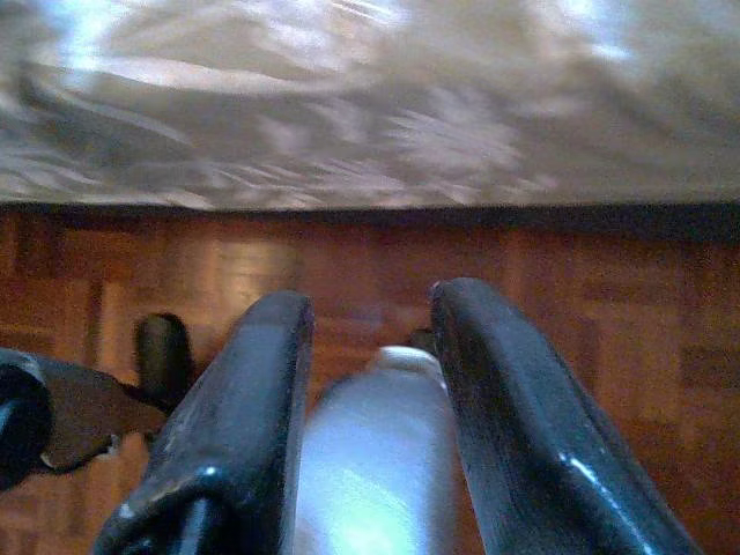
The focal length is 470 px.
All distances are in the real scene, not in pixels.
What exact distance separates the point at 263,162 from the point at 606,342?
521 millimetres

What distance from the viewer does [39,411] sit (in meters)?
0.373

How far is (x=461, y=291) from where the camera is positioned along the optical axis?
3.62 inches

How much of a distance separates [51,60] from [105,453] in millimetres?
375

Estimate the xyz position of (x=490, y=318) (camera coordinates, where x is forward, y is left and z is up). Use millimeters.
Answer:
(76, -20, -7)

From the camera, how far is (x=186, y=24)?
256mm

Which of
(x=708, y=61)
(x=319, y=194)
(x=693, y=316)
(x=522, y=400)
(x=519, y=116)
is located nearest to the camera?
(x=522, y=400)

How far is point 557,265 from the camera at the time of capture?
638 mm

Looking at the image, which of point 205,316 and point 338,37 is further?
point 205,316

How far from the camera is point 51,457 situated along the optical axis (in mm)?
384

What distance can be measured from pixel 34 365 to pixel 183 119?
23.9 cm

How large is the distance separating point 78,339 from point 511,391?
2.615ft

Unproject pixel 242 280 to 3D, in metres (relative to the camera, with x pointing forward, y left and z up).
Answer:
(0.682, 0.182, -0.011)

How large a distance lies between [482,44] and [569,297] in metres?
0.473

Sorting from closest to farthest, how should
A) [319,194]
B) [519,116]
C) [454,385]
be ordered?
[454,385] → [519,116] → [319,194]

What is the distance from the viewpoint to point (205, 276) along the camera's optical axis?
2.252ft

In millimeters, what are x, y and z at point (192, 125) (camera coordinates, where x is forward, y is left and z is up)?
(324, 121, 103)

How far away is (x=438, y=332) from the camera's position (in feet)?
0.324

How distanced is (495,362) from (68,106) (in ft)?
1.103

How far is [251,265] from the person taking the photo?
0.680 metres

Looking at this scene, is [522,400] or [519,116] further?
[519,116]

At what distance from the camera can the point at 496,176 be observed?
39.2cm

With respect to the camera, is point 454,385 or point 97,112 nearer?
point 454,385
